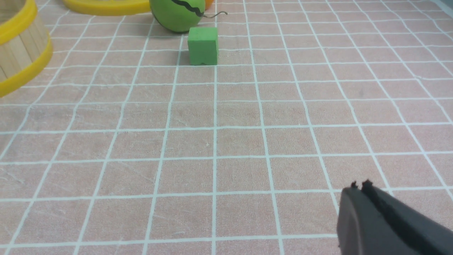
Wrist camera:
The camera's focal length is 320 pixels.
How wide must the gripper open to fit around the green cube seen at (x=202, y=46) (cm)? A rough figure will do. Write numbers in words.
Four centimetres.
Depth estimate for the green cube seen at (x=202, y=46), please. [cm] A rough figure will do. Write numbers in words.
Thirty-nine centimetres.
